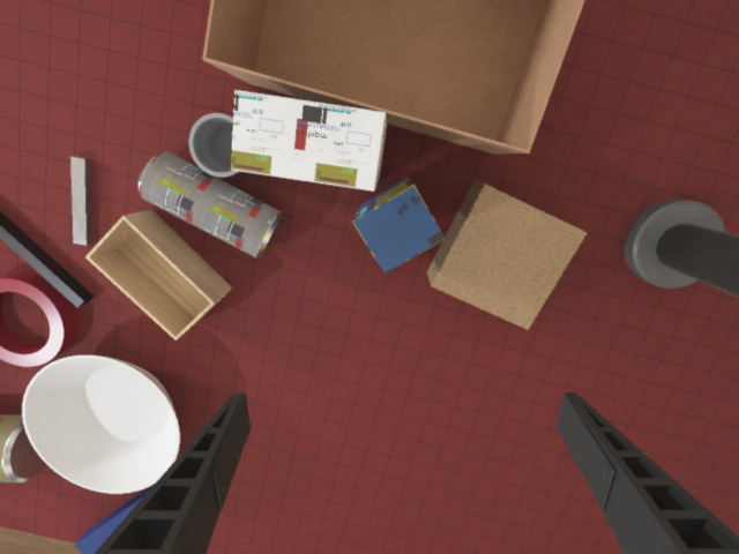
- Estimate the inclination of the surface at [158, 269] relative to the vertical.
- 90 degrees
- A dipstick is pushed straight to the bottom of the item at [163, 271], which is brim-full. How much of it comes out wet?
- 5 cm
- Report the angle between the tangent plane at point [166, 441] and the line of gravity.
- 36 degrees
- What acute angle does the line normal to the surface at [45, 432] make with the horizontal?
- 33 degrees
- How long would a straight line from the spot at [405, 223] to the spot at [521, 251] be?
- 14 cm
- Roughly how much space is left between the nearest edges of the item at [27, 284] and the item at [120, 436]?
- 2 cm
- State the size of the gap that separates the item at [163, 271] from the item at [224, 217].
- 2 cm
